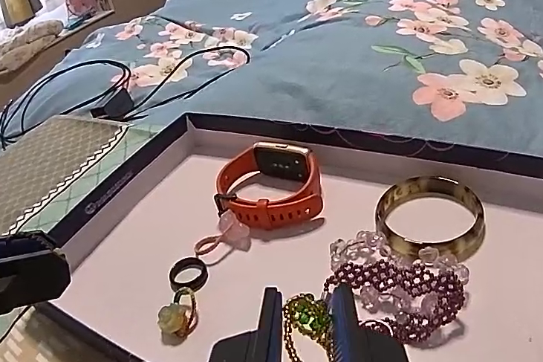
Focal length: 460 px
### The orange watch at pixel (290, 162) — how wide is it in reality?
0.068 metres

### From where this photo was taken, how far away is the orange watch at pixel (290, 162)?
0.294 metres

